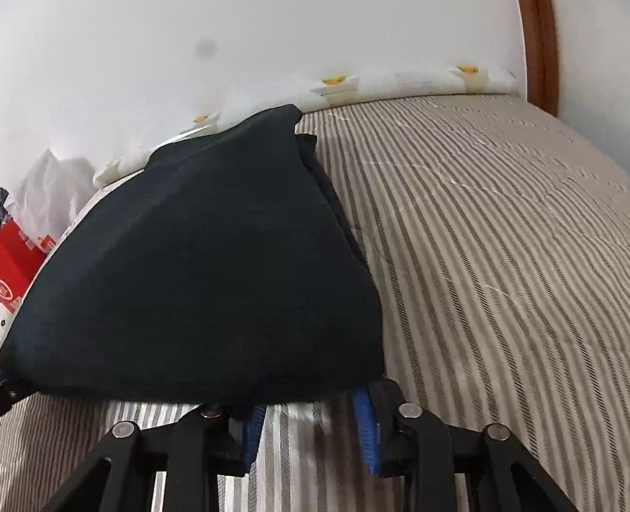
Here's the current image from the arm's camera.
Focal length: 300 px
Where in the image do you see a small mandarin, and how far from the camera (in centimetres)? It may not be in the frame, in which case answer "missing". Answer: missing
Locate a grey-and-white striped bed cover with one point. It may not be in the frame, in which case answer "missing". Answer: (x=522, y=249)
